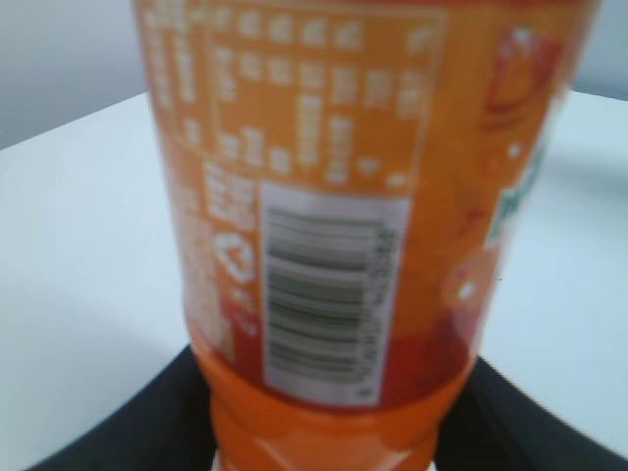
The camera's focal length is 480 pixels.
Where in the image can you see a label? column 324, row 187
